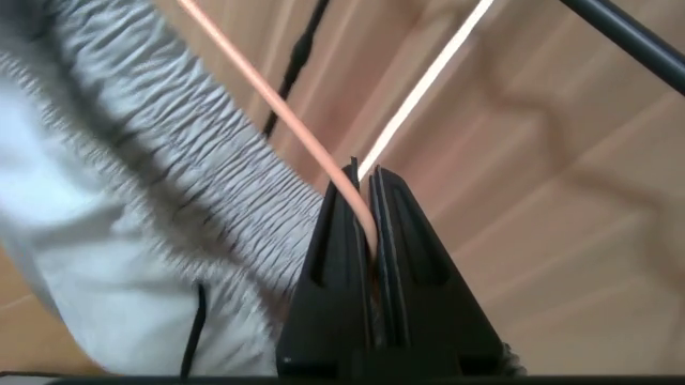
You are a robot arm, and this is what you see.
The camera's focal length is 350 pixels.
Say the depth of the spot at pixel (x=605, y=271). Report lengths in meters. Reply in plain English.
The distance from the camera to the spot at pixel (x=605, y=271) is 0.53 m.
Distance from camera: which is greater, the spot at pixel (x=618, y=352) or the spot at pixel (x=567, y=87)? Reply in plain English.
Of the spot at pixel (x=618, y=352) and the spot at pixel (x=567, y=87), the camera is farther from the spot at pixel (x=618, y=352).
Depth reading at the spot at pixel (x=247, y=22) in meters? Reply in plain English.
The distance between the lens and the spot at pixel (x=247, y=22) is 0.82 m.
